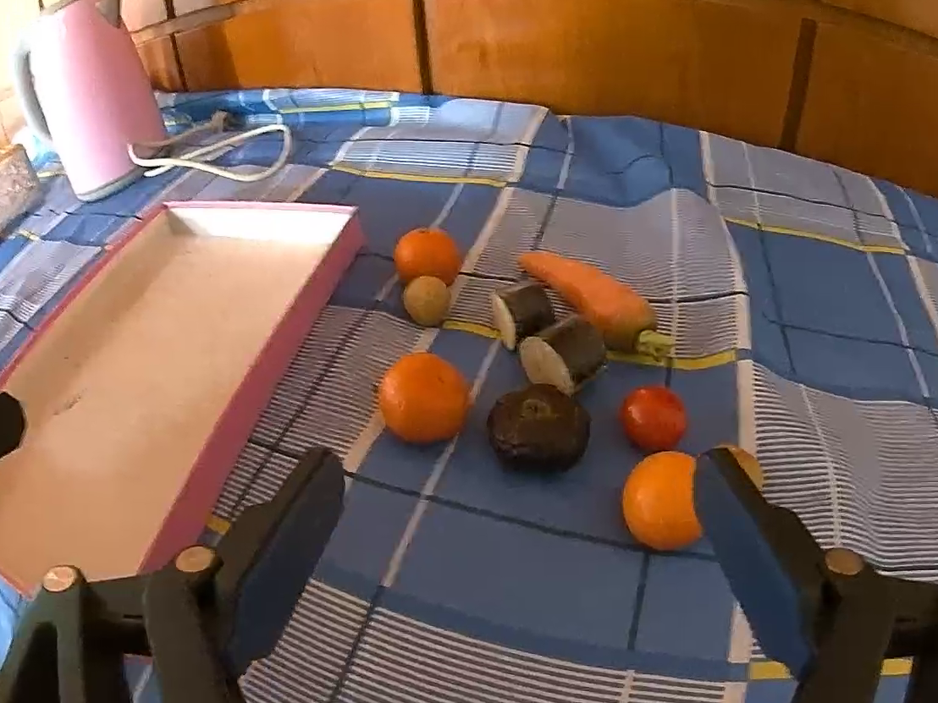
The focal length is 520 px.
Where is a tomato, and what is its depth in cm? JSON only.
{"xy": [653, 410], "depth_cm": 21.5}
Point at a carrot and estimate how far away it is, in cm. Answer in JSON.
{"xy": [601, 299], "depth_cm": 27.0}
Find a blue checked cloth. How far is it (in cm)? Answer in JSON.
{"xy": [483, 647], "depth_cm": 15.4}
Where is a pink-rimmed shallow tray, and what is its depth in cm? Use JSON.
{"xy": [145, 383], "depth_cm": 24.2}
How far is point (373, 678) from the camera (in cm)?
14.2
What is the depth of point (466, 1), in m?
0.455
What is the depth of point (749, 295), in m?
0.278
